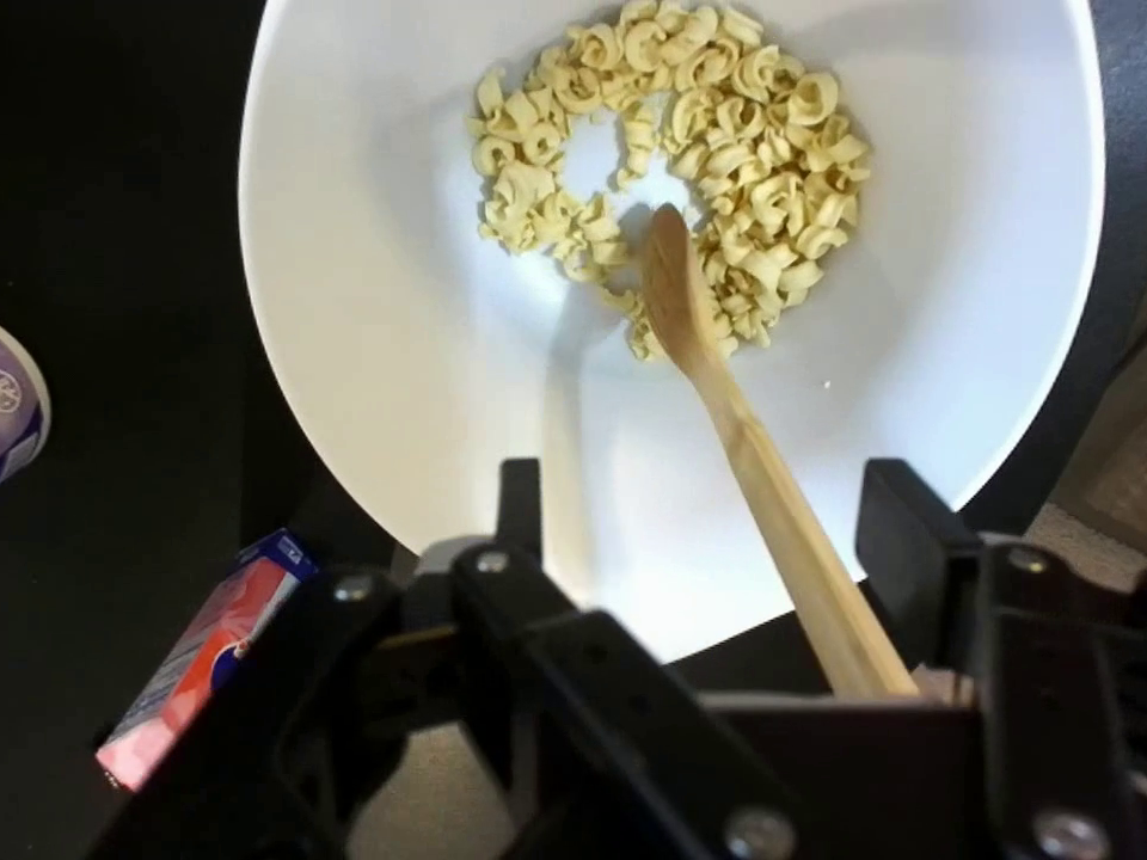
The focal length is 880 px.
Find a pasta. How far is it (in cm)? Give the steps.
Location: (721, 103)
Opposite edges: (537, 62), (818, 280)
Size in pixels = sqrt((818 - 537)**2 + (280 - 62)**2) = 356 px
Actual size ~ 14.8 cm
Depth = focal length * actual size / size in pixels = 880 * 14.8 / 356 = 36.6 cm
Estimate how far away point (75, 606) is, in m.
0.568
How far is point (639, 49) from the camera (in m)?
0.344
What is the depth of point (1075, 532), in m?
1.346
